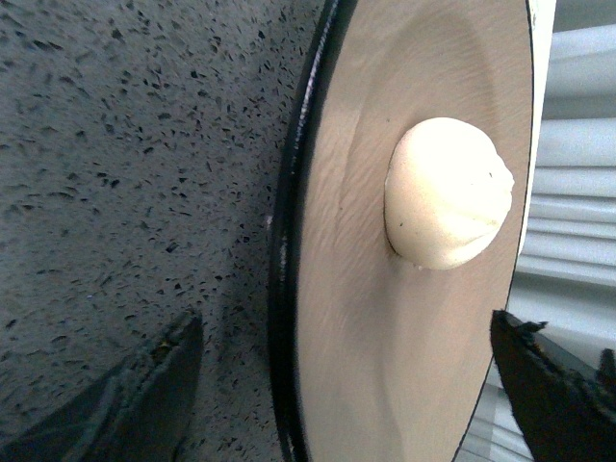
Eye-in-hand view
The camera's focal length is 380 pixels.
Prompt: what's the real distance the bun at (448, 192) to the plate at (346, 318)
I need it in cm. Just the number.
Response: 5.3

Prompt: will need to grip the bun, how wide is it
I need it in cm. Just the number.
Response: 4.5

